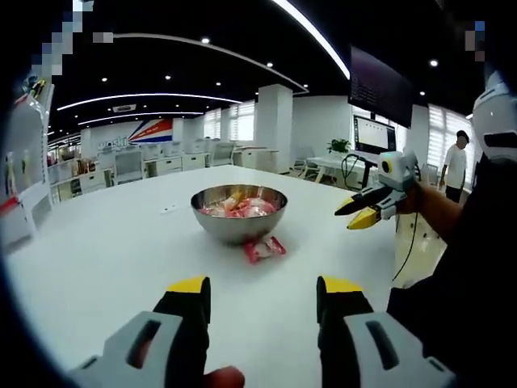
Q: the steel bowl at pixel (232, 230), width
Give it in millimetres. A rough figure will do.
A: 158 millimeters
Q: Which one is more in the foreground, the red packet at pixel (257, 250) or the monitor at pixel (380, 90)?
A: the red packet
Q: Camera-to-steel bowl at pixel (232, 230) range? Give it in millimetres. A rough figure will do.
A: 275 millimeters
